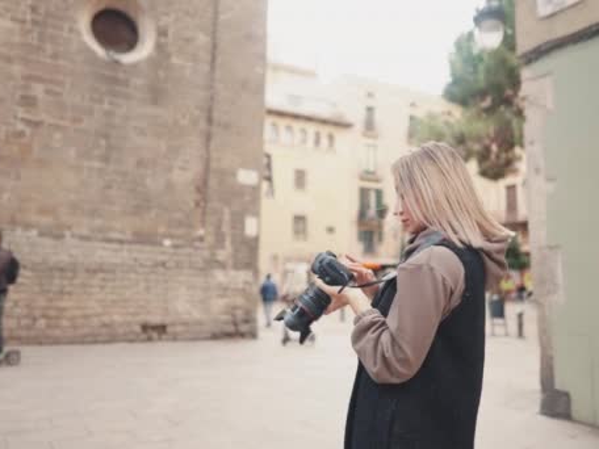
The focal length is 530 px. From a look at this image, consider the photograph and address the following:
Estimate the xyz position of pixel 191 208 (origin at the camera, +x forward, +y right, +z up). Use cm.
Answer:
(1051, -213, 32)

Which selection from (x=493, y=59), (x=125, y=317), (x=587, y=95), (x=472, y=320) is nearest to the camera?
(x=472, y=320)

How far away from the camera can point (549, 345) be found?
459cm

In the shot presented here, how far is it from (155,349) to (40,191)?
3332 millimetres

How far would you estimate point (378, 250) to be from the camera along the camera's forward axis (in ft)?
106

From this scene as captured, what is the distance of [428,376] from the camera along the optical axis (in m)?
1.50

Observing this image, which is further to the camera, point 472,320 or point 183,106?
point 183,106

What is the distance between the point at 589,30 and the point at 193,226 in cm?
777

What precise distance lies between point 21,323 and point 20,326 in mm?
44

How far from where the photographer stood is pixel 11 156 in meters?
8.90

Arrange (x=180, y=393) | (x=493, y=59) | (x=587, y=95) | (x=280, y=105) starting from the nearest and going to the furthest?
(x=587, y=95), (x=180, y=393), (x=493, y=59), (x=280, y=105)

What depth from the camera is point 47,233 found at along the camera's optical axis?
9.07 metres

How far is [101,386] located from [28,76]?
599 centimetres

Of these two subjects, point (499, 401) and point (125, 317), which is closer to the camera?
point (499, 401)

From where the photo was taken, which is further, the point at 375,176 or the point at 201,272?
the point at 375,176

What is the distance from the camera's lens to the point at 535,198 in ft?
15.9

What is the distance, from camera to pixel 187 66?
10.7 meters

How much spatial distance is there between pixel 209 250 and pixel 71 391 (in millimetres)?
5408

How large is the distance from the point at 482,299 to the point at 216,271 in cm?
934

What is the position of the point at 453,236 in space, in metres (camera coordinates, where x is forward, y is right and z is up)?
(1.53, 0.45, -0.04)

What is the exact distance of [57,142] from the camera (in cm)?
928

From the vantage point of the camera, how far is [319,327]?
14.5 metres

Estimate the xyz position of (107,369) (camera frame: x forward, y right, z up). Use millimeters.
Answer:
(6676, -2393, -1808)
